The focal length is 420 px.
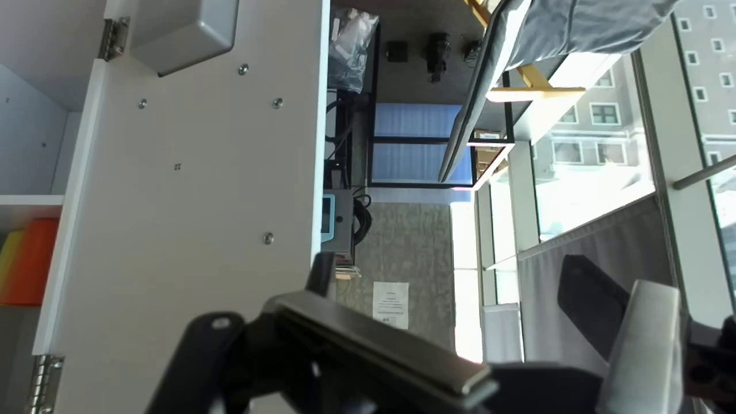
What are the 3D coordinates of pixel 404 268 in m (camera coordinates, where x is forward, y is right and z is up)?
(2.594, 0.214, -0.360)

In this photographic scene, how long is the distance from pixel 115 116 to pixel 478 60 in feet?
3.614

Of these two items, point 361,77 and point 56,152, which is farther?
point 361,77

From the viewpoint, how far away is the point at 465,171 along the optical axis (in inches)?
101.26

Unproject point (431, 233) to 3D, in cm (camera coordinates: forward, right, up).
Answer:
(267.1, 39.2, -15.2)

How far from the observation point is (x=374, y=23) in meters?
1.993

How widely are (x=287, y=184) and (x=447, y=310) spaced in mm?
2415

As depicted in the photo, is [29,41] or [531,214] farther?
[531,214]

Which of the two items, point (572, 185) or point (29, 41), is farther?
point (572, 185)

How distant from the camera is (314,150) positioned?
0.287 metres

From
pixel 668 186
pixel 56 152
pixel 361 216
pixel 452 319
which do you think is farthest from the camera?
pixel 452 319

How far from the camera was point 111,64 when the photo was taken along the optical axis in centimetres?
40.5

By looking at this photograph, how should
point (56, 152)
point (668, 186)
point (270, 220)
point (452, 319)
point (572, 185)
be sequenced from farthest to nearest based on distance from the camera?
point (572, 185), point (452, 319), point (668, 186), point (56, 152), point (270, 220)

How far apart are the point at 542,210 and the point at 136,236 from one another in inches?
129.86

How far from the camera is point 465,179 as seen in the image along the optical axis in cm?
256.3

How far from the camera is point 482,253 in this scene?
377.8cm

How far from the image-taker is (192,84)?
34.5cm

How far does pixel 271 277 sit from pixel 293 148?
89 millimetres

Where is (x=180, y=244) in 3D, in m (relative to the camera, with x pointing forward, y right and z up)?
(0.315, -0.142, -0.026)

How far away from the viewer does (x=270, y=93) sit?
1.014ft

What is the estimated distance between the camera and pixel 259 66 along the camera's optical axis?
1.045 ft

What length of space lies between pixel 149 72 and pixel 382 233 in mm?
2291

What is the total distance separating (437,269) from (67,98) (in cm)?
222.0
